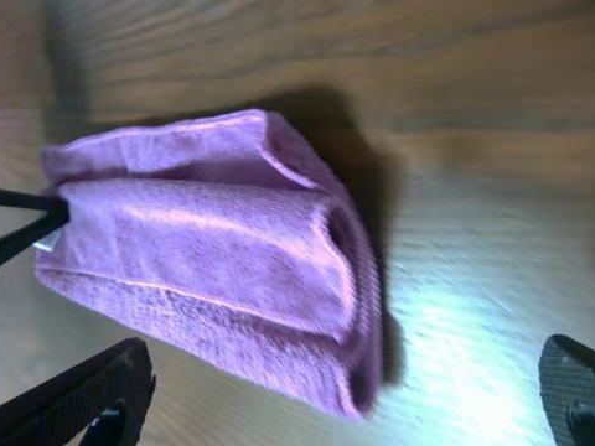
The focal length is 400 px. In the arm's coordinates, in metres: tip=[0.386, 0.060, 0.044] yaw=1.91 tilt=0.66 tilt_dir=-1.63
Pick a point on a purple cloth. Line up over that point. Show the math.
Purple cloth: pixel (212, 249)
Where the gripper would land: (432, 299)
Gap right in the image ≈ -0.105 m
Gap up in the image ≈ 0.003 m
Image right, in the arm's axes = (cos(yaw), sin(yaw)) = (cos(1.91), sin(1.91)) = (-0.333, 0.943)
Image up, in the arm's axes = (-sin(yaw), cos(yaw)) = (-0.943, -0.333)
Move = gap right · image right + gap up · image up = -0.105 · (-0.333, 0.943) + 0.003 · (-0.943, -0.333) = (0.032, -0.100) m
Target = tip + move = (0.386, 0.060) + (0.032, -0.100) = (0.418, -0.040) m
Length of the move = √(0.032² + (-0.100)²) = 0.105 m
Lined up before the move (within 0.02 m)? 0.105 ≥ 0.02, so no
